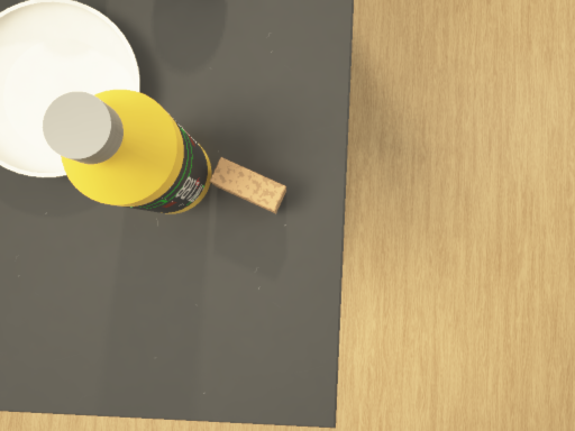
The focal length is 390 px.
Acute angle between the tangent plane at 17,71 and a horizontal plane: 0 deg
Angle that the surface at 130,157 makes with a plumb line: 34 deg
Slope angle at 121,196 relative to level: 56 deg
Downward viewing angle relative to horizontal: 87 deg
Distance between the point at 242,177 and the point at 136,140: 94 millimetres
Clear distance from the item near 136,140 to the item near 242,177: 6 millimetres
